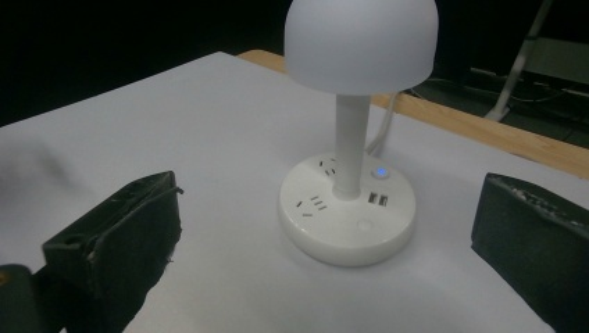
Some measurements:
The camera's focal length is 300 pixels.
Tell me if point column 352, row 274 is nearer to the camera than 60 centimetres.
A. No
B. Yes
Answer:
B
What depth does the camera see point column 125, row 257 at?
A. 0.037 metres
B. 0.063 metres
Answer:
B
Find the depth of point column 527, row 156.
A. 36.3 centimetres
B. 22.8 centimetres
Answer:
A
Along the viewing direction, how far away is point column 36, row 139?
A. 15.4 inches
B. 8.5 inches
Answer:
A
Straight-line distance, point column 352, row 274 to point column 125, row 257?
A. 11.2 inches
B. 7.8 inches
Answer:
B
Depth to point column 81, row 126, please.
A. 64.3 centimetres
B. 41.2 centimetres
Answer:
B
